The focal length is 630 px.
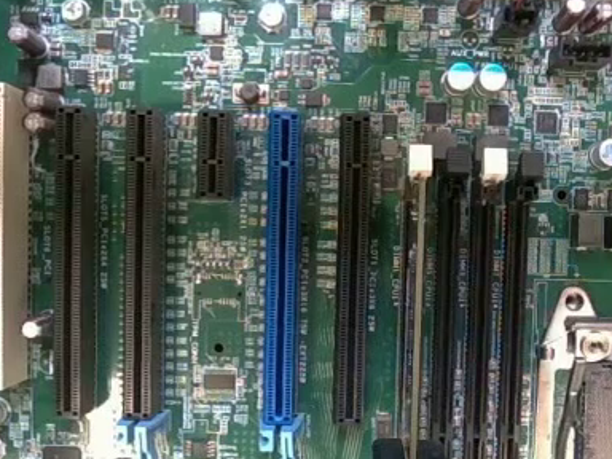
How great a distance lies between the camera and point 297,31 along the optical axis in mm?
192

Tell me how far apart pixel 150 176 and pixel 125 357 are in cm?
5.4

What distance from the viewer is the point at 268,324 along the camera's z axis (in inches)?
7.10

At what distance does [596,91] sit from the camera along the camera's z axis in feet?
0.605

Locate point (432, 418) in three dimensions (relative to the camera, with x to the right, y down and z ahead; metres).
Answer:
(0.038, 0.057, 0.184)

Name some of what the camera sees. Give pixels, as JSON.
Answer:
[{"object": "ram", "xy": [418, 340]}]

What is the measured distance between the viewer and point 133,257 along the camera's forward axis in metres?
0.184

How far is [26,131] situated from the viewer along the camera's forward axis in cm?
19.1

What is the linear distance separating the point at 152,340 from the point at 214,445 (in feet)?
0.124

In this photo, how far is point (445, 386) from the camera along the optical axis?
7.24 inches

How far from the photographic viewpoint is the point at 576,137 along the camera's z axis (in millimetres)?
184

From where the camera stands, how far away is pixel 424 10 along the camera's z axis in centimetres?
18.8

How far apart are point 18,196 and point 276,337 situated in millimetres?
85

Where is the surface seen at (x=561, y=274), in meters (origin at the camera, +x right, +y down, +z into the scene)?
(0.078, 0.014, 0.184)

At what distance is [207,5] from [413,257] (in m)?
0.097
